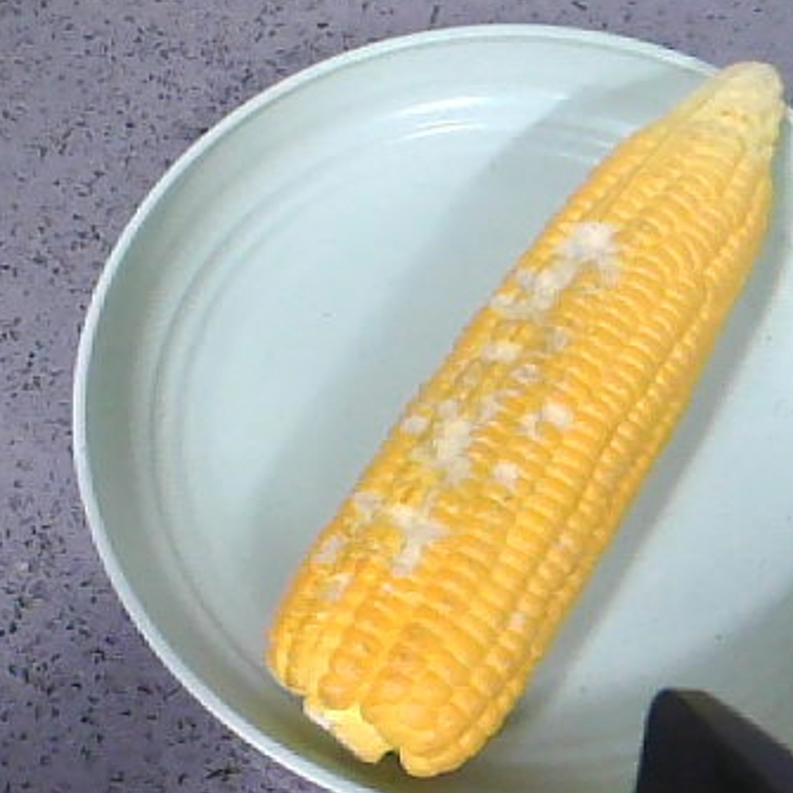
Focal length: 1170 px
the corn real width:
0.05 metres
